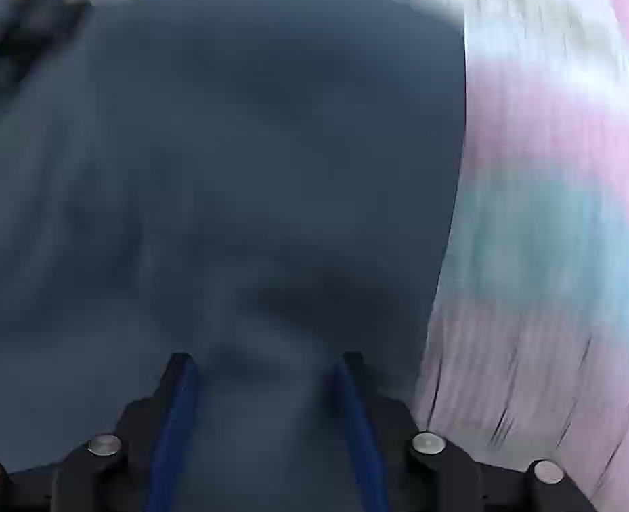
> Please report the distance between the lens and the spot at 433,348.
Approximately 0.151 meters.
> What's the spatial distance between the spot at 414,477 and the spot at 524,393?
Approximately 0.092 meters.
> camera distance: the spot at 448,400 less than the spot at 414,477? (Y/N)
N.
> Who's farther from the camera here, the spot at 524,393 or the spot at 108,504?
The spot at 524,393.
